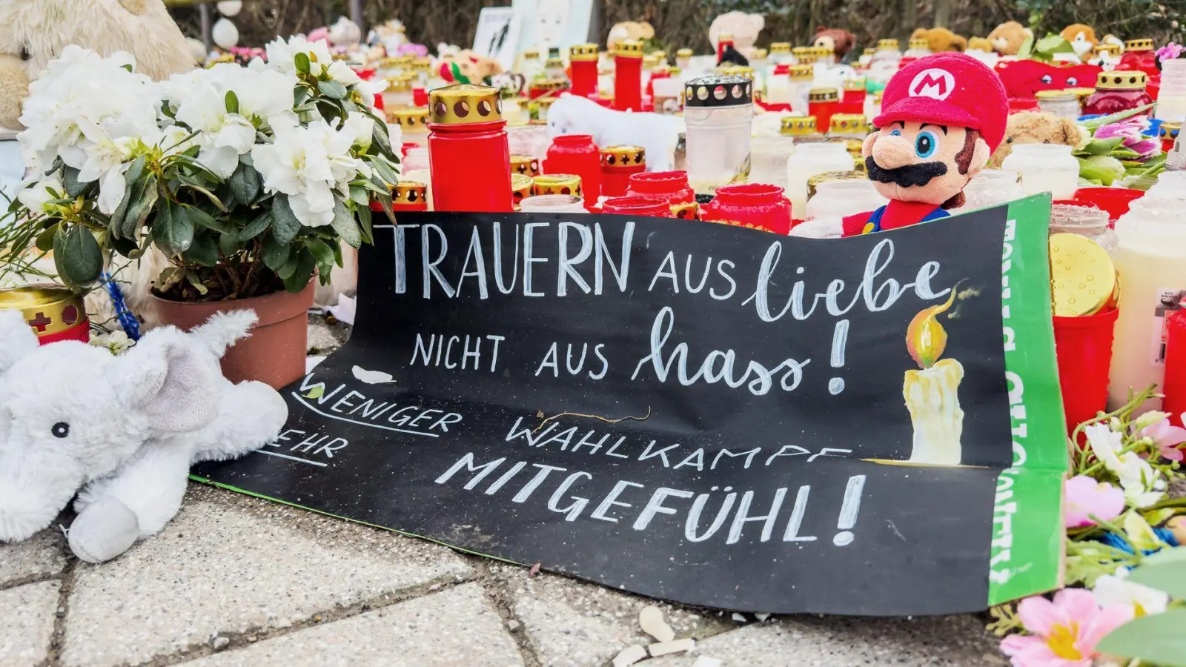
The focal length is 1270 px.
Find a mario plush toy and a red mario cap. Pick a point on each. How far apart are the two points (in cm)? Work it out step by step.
Mario plush toy: pixel (930, 139), depth ≈ 85.9 cm
Red mario cap: pixel (948, 95), depth ≈ 84.7 cm
Difference across the image ≈ 2.9 cm
Depth difference = 85.9 - 84.7 = 1.2 cm
Total distance = √(difference across the image² + depth difference²) = √(2.9² + 1.2²) = 3.1 cm
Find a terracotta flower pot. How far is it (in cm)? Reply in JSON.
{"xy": [264, 341], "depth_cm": 100.0}
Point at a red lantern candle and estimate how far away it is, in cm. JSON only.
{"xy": [468, 150], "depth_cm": 105.3}
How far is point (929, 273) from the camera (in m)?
0.825
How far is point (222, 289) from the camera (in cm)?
99.1
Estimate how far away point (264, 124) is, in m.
0.899
